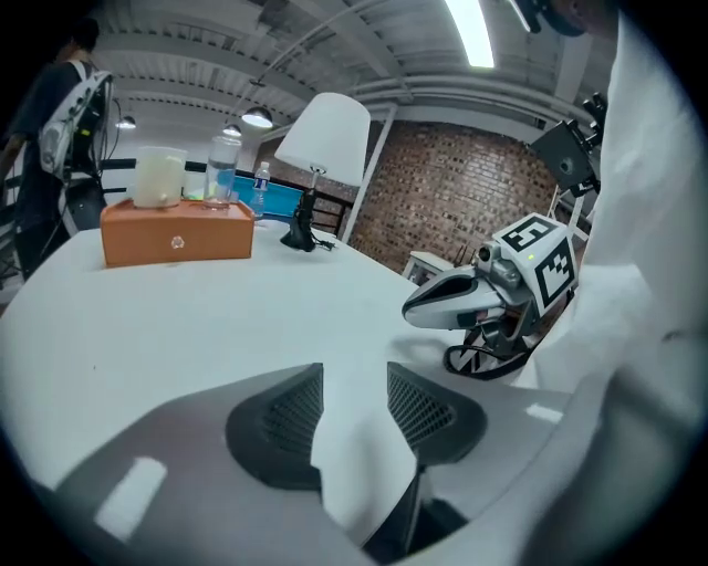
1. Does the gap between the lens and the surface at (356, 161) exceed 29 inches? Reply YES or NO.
NO
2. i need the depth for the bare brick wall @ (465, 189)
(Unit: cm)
~152.6 centimeters
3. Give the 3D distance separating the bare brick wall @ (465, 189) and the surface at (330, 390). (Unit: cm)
~217.3 centimeters
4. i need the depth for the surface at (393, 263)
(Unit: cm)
~221.7 centimeters
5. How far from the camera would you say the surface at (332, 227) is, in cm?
~251.3 centimeters
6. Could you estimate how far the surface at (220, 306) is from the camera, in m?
~0.158 meters
